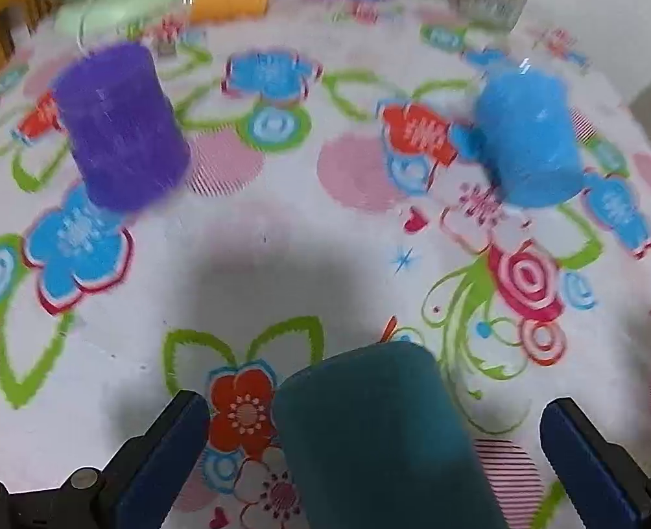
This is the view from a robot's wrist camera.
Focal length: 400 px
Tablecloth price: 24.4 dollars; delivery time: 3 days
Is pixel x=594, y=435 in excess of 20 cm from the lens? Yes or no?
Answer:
No
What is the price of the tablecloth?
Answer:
The tablecloth costs 24.4 dollars.
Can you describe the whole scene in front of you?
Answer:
I'm looking down at a table covered with a white cloth printed with colourful flowers, leaves and hearts. Three coloured cup-like objects stand on it: a purple one on the left, a bright blue one on the right and a dark teal one between my gripper's fingers. A few more items are partly visible along the far edge.
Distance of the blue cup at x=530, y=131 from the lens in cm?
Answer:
19.8 cm
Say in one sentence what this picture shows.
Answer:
A gripper's two fingers reach over a table with a floral cloth, where several colourful cup-like objects are standing.
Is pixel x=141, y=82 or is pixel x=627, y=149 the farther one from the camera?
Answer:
Pixel x=627, y=149
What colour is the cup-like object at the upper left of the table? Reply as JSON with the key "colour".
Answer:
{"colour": "purple"}
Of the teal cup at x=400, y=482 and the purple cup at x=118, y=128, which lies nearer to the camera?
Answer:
The teal cup
